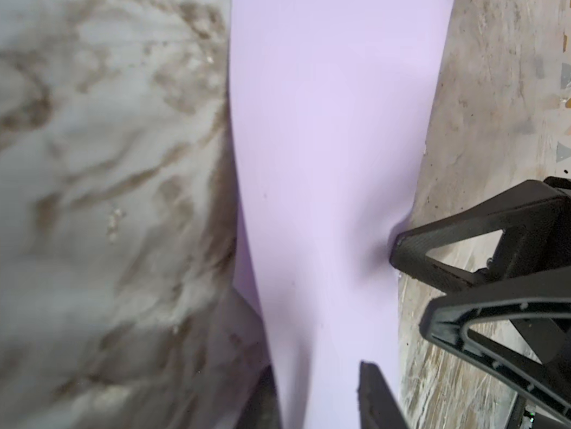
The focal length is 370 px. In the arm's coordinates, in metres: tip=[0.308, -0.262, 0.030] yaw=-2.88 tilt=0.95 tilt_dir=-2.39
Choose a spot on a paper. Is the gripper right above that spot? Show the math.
Paper: pixel (339, 19)
Where the gripper would land: (266, 364)
Error right in the image ~ 0.031 m
Error up in the image ~ 0.098 m
Image right, in the arm's axes = (cos(yaw), sin(yaw)) = (cos(-2.88), sin(-2.88)) = (-0.966, -0.259)
Image up, in the arm's axes = (-sin(yaw), cos(yaw)) = (0.259, -0.966)
Move = error right * image right + error up * image up = 0.031 * (-0.966, -0.259) + 0.098 * (0.259, -0.966) = (-0.005, -0.103) m
New position = tip + move = (0.308, -0.262) + (-0.005, -0.103) = (0.303, -0.365) m
Length of the move = sqrt((-0.005)**2 + (-0.103)**2) = 0.103 m
Lined up (within 0.02 m)? 0.103 >= 0.02, so no
